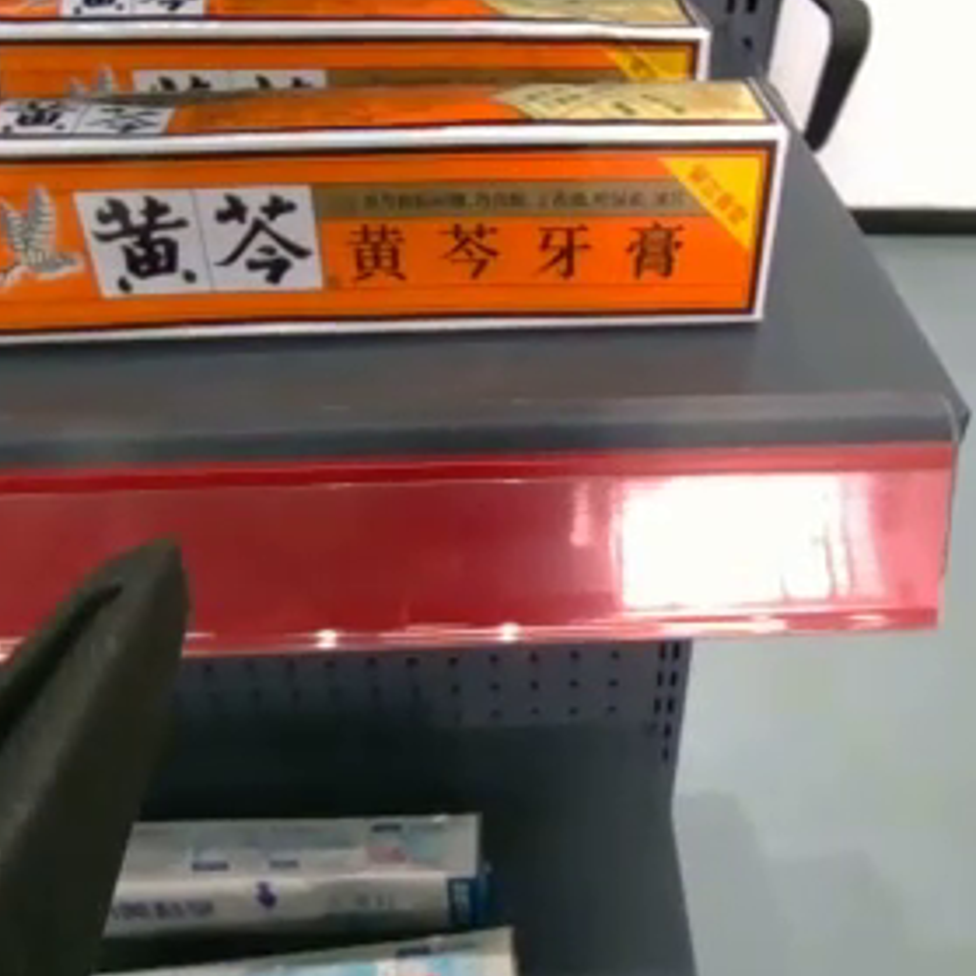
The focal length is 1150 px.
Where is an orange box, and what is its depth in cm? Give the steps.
Position in the image: (386, 208)
Opposite edges: (327, 93), (333, 330)
Size in the image = sqrt((333 - 327)^2 + (330 - 93)^2) = 237 px
True size ≈ 5.2 cm
Depth = focal length * true size / size in the image = 1150 * 5.2 / 237 = 25.2 cm
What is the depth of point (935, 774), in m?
1.492
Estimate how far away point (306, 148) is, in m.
0.247
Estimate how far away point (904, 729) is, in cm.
153.5
